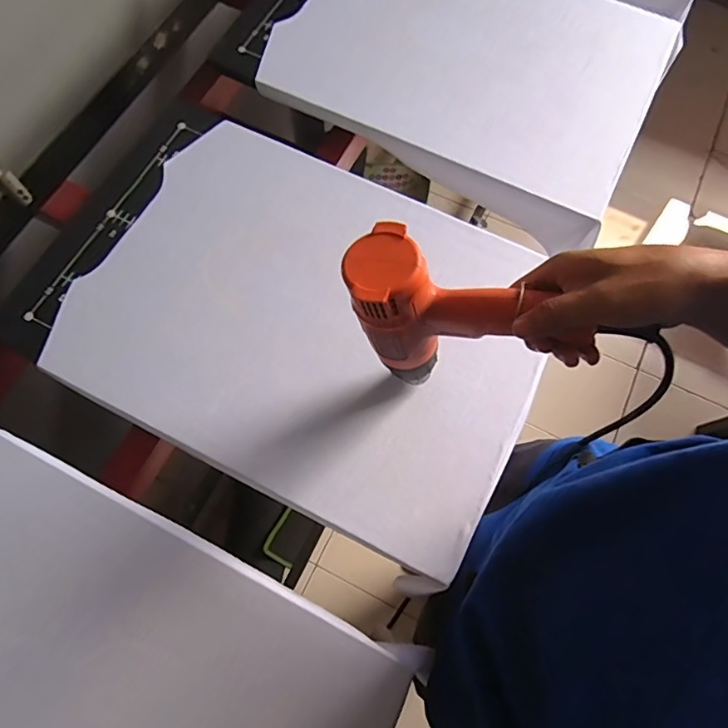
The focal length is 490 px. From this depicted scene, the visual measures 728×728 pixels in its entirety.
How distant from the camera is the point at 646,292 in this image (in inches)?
12.21

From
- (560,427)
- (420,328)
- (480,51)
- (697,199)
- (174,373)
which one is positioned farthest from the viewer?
(697,199)

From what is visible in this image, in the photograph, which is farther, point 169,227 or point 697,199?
point 697,199

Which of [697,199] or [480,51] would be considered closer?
[480,51]

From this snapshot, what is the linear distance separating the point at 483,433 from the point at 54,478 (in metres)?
0.462

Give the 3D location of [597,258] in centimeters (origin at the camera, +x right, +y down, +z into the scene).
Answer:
(15.4, -6.9, 32.6)

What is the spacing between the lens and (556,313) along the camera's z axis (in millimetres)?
329

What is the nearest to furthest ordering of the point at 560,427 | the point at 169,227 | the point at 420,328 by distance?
the point at 420,328 → the point at 169,227 → the point at 560,427

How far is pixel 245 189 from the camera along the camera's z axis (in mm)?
652

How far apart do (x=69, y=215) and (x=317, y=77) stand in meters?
0.392

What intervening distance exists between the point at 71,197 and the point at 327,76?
1.274ft

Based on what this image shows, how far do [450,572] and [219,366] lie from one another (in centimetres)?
33.5

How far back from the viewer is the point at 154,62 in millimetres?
728

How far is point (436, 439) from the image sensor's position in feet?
1.784

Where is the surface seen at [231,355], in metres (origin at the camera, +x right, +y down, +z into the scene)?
(-0.155, -0.010, 0.576)

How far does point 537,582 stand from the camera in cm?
34.4

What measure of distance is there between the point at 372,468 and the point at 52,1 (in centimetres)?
86.5

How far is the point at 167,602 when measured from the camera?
495 millimetres

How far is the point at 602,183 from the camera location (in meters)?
0.661

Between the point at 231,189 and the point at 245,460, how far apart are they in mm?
360

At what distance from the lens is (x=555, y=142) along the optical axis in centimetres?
70.2

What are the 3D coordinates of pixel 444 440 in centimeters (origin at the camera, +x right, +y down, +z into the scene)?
(8.8, 8.5, 54.3)

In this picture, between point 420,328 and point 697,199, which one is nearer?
point 420,328
